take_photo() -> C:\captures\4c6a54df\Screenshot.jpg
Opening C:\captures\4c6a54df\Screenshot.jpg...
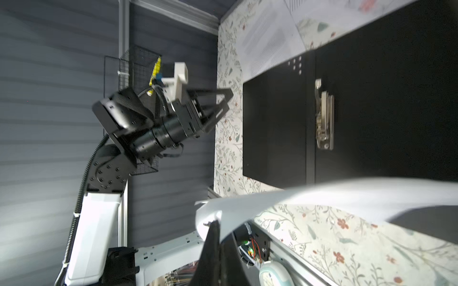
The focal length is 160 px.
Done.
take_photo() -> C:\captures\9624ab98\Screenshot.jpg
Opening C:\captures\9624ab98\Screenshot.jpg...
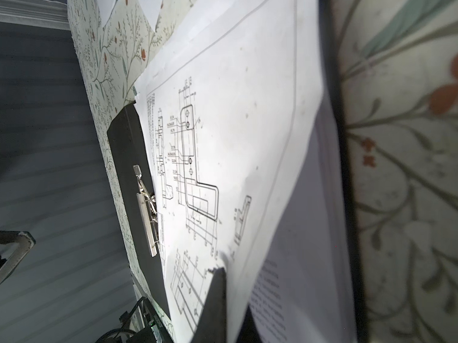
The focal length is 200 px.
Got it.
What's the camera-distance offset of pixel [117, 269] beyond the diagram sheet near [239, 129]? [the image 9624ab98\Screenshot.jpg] approximately 57.6 cm
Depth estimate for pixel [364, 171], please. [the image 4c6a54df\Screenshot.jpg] approximately 27.2 cm
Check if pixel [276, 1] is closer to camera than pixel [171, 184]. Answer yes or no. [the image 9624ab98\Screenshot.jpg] yes
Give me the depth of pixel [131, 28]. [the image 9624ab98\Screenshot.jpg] approximately 20.1 cm
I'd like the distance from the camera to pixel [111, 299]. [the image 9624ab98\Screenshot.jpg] approximately 66.3 cm
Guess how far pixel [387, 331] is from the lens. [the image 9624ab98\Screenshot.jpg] approximately 7.5 cm
